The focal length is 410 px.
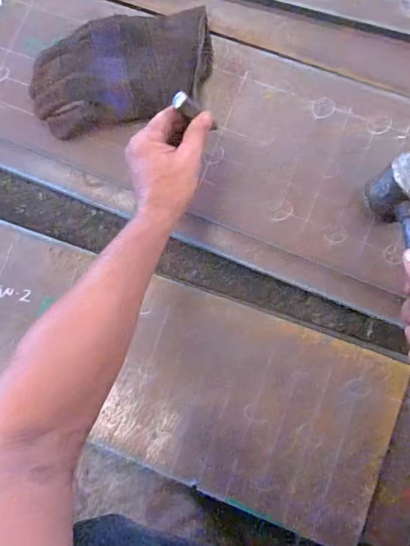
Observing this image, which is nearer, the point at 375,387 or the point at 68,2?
the point at 375,387

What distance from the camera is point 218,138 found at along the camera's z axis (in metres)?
0.50

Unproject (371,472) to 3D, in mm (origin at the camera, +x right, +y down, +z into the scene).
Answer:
(189, 225, 473)

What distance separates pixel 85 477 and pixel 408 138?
0.65 meters

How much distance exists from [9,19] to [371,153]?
1.675ft

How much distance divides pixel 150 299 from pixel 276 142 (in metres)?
0.25

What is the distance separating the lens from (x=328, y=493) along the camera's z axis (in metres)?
0.48

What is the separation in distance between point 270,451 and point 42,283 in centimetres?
35.7

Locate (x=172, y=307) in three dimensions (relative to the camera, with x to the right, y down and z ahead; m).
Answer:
(-0.040, 0.042, 0.518)

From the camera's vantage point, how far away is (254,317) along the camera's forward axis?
1.636 feet

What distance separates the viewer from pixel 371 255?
1.474ft

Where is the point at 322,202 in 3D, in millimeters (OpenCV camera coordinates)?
(136, -82, 465)

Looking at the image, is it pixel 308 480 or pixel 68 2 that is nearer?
pixel 308 480

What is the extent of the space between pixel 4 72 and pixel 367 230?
0.51 m

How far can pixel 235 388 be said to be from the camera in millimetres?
506

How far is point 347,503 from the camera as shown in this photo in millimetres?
472

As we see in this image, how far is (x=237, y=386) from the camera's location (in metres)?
0.51

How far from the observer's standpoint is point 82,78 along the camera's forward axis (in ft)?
1.62

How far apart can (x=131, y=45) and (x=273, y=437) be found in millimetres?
499

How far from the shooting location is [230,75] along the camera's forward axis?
0.50 metres

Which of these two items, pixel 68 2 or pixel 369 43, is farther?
pixel 68 2
